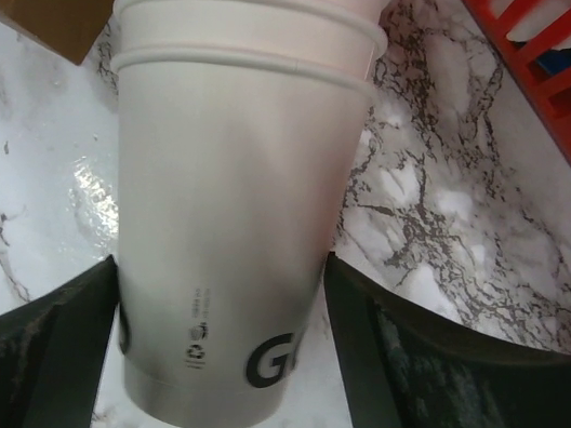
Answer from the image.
| the red basket at x=553, y=96 left/right from fingers | right by 12.0 cm |
| the red basket at x=553, y=96 along-axis offset from the gripper tips | 4.7 cm |
